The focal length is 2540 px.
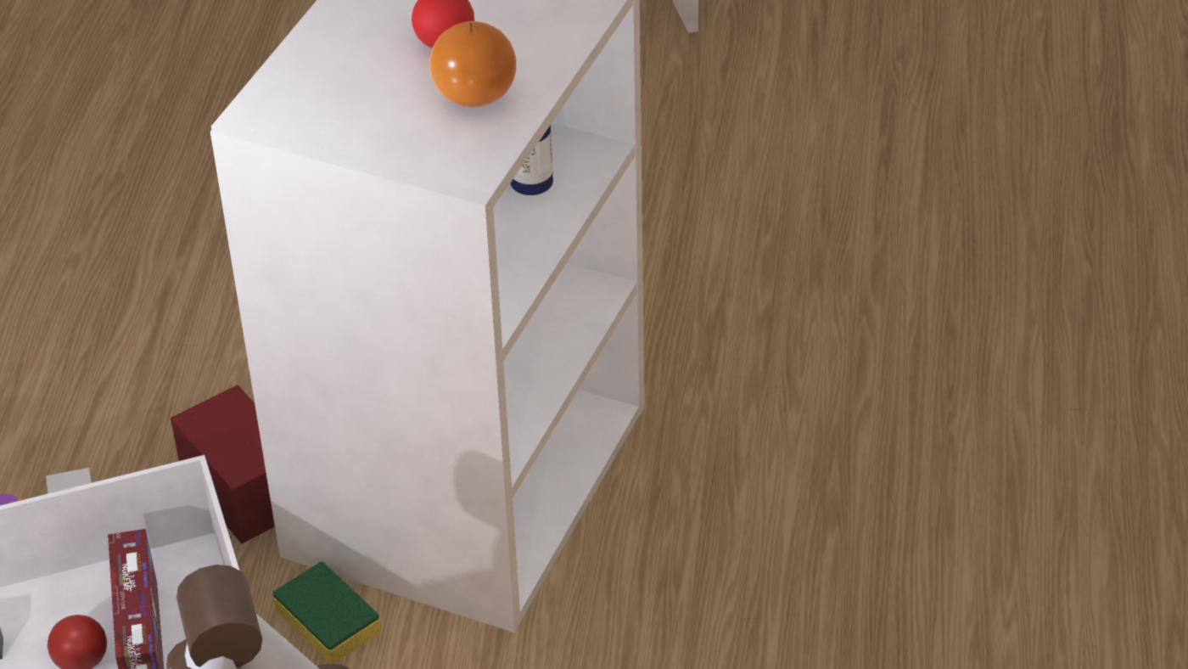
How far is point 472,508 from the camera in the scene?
2581 mm

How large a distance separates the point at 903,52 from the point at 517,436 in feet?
3.443

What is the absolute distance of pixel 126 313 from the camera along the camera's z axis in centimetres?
306.5

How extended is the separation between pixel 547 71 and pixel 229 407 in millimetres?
634

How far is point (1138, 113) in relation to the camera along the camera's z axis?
10.813 feet

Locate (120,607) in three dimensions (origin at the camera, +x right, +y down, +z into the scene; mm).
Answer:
(-488, 281, 2612)

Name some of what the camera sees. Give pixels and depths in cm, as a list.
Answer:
- sponge (327, 612): 268.0 cm

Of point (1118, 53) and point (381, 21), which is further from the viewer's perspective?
point (1118, 53)

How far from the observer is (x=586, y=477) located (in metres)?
2.832

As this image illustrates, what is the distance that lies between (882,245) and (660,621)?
2.155 ft

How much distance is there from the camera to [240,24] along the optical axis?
3478 mm

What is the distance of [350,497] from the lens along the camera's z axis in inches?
104.46

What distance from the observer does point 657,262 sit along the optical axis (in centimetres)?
310.9

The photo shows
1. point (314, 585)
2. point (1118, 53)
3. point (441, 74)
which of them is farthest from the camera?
point (1118, 53)

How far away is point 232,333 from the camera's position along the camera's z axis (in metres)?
3.036

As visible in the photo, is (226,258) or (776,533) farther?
(226,258)

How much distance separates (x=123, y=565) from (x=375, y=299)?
17.95 inches

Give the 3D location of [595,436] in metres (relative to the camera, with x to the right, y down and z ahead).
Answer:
(0.001, 0.116, 2.877)
